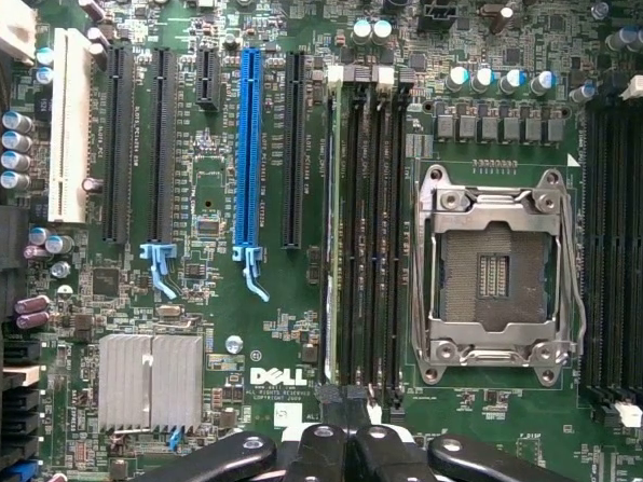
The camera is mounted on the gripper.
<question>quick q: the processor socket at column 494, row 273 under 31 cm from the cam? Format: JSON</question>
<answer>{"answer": true}</answer>
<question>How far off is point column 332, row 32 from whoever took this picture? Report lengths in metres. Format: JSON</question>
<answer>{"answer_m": 0.201}</answer>
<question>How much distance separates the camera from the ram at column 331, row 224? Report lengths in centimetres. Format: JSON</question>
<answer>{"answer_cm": 18.8}</answer>
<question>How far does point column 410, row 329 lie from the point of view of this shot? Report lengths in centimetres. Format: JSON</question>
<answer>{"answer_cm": 19.8}</answer>
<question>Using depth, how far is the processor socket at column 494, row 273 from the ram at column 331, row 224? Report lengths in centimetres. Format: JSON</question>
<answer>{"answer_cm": 8.1}</answer>
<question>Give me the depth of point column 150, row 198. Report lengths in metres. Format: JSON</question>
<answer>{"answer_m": 0.192}</answer>
